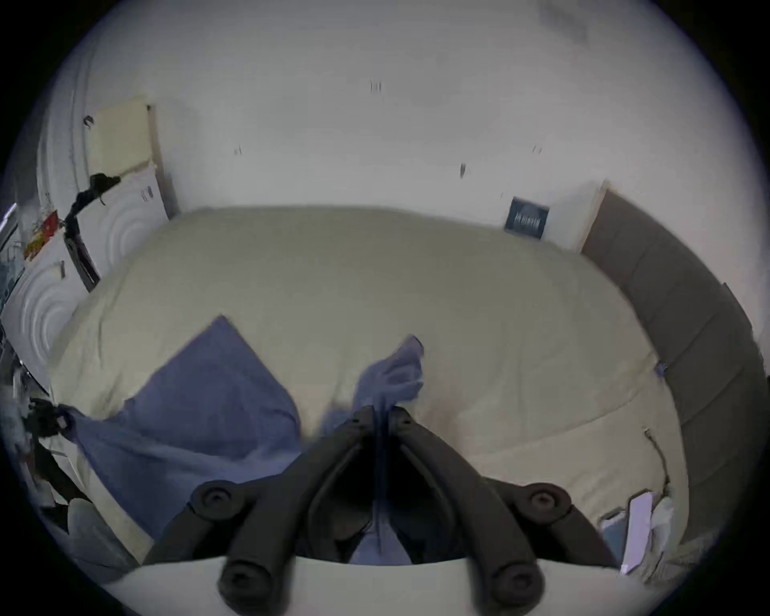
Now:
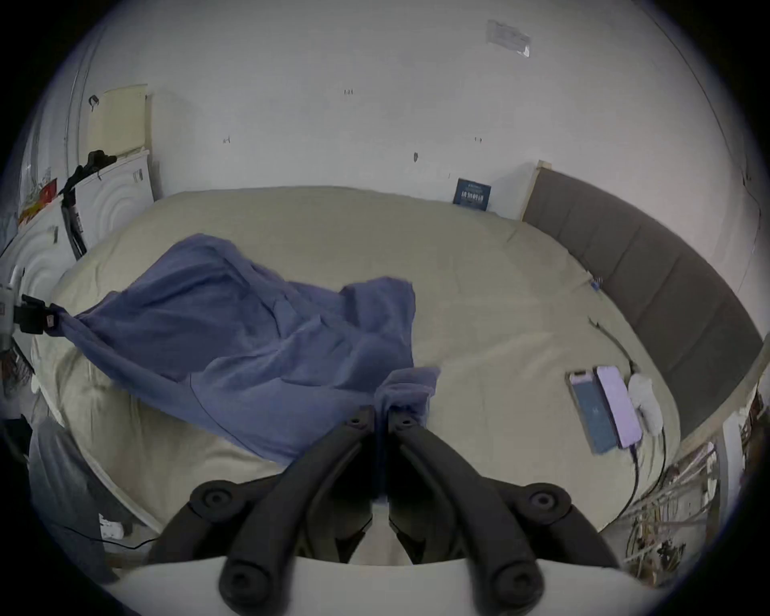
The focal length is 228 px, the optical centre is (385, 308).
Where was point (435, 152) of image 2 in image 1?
[486, 166]
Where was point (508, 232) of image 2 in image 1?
[571, 283]
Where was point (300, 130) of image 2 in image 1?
[323, 139]
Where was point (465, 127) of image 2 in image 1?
[521, 136]
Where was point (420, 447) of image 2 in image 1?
on the gripper
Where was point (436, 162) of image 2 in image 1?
[487, 178]
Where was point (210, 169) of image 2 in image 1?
[227, 184]
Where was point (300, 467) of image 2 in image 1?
on the gripper
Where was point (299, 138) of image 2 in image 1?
[322, 149]
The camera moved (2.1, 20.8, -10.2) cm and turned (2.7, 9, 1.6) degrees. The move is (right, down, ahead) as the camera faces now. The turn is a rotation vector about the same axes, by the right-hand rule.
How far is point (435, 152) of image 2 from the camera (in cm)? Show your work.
Match in image 1: (486, 166)
Lens distortion: too large to triangulate
Depth ≈ 87.6 cm
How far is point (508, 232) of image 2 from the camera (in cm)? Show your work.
Match in image 1: (571, 283)
Lens distortion: too large to triangulate
Depth ≈ 69.7 cm
